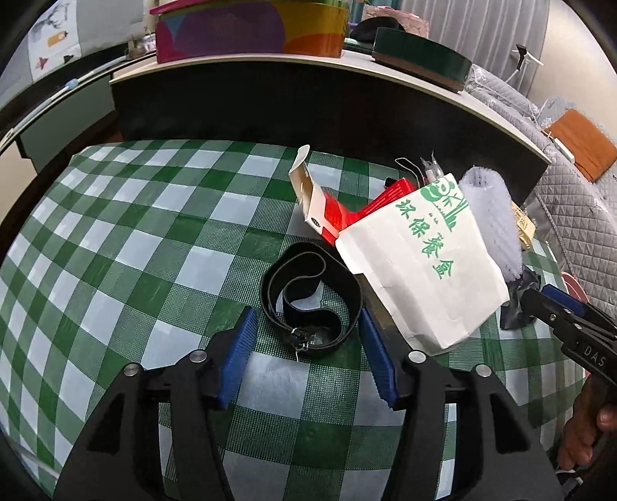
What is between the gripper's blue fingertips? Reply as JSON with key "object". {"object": "coiled black strap"}
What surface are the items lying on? They are lying on a surface covered with a green and white checked cloth.
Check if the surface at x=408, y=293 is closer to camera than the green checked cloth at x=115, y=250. yes
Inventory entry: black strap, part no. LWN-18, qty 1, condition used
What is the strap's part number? LWN-18
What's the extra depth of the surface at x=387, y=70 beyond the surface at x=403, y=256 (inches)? 3.1 inches
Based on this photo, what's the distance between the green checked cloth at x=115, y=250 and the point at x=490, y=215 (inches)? 11.1 inches
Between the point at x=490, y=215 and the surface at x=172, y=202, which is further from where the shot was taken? the surface at x=172, y=202
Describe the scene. A black gripper with blue fingertips reaches toward a coiled black band on a checked cloth. Beside the band is a pile of items, including a white paper piece with green Chinese characters and something red. Behind them is a raised, curved black ledge with a pale top and colourful containers on it.
